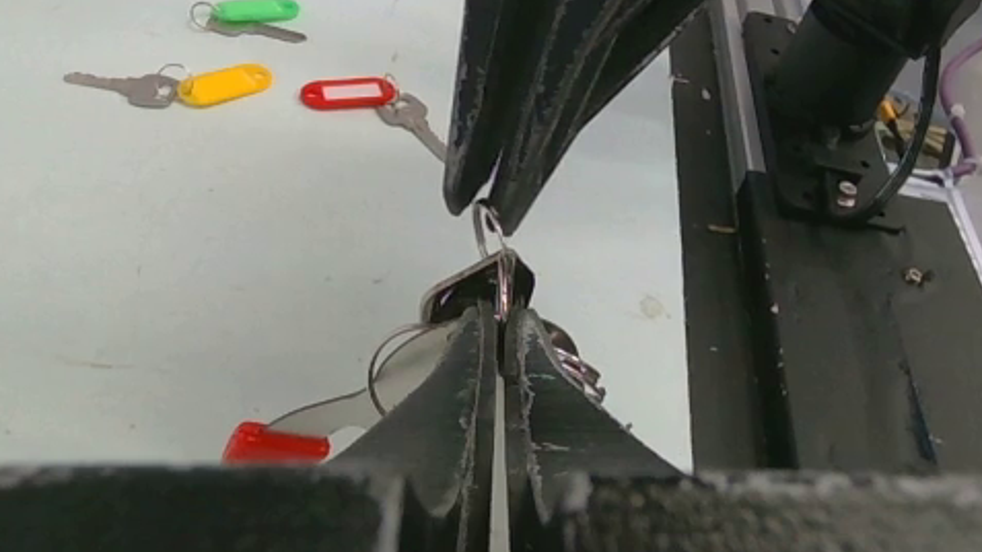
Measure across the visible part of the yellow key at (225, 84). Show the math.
Real size ~ 4.7 cm
Opposite edges: (178, 96), (270, 74)
Size in pixels = sqrt((270 - 178)**2 + (96 - 74)**2) = 95 px
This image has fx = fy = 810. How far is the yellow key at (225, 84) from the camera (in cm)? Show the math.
Distance from the camera = focal length * real size / size in pixels = 810 * 4.7 / 95 = 40.1 cm
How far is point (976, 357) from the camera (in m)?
0.368
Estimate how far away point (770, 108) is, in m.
0.468
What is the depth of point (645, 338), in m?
0.349
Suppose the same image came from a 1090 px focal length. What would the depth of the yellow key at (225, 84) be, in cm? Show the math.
Distance from the camera = focal length * real size / size in pixels = 1090 * 4.7 / 95 = 53.9 cm
